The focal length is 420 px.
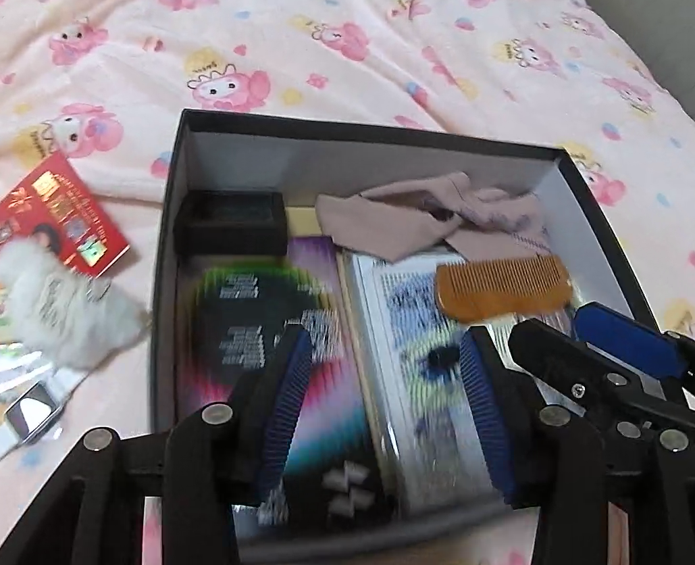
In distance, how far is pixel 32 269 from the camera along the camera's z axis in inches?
7.60

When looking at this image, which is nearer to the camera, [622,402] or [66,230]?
[622,402]

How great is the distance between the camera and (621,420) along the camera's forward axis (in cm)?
9.5

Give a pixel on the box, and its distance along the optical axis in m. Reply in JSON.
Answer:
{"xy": [168, 222], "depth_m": 0.189}

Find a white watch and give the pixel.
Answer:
[20, 418]

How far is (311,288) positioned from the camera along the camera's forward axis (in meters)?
0.252

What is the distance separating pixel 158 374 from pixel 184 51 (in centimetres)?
34.5

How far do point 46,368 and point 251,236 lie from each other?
164 millimetres

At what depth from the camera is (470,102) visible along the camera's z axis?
1.303ft

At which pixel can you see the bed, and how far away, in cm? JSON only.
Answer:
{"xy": [263, 13], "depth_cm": 40.9}

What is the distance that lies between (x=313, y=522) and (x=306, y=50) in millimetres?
424

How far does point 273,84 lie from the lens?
357 millimetres

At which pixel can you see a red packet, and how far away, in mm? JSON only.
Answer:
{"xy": [40, 222], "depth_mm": 216}

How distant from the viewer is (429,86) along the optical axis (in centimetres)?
39.4

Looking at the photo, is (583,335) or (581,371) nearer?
(581,371)

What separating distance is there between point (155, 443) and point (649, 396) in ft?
0.421

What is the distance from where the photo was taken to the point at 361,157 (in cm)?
26.8

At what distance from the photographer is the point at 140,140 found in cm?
29.5

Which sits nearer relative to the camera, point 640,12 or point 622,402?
point 622,402

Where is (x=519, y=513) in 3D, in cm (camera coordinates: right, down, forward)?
(11.7, 16.9, 24.4)

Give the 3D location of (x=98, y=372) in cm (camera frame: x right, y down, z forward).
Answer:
(-15.5, 6.0, 22.1)
